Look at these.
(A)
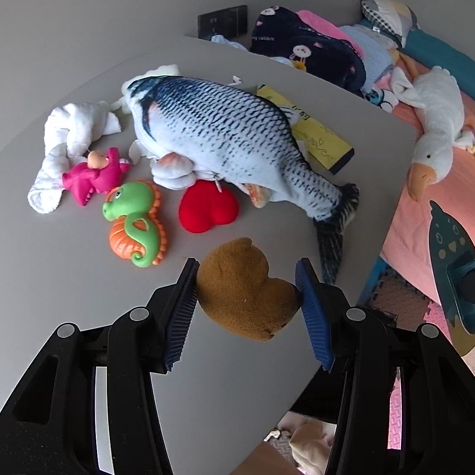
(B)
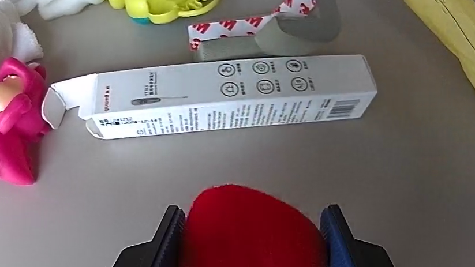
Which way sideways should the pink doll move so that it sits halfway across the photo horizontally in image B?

right

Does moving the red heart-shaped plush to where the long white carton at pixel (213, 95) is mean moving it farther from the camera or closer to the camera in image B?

farther

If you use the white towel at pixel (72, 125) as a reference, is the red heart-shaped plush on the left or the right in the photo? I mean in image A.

right

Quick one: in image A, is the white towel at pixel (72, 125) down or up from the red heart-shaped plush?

up

